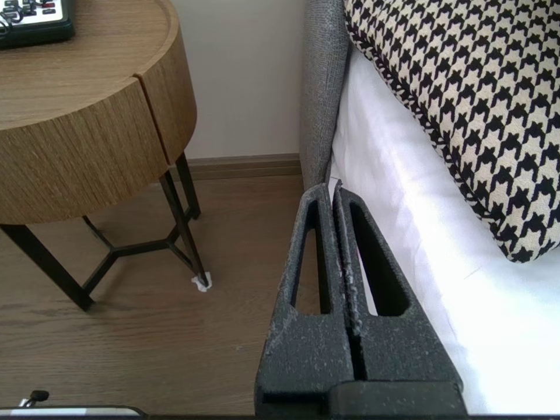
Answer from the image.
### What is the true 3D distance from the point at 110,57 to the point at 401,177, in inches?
15.0 in.

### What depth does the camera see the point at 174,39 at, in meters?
0.472 m.

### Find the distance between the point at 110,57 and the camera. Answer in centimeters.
46.6 cm.

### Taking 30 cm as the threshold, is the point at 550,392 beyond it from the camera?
No.

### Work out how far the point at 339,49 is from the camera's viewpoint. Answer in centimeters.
48.1 cm.

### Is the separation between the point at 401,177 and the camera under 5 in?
No.

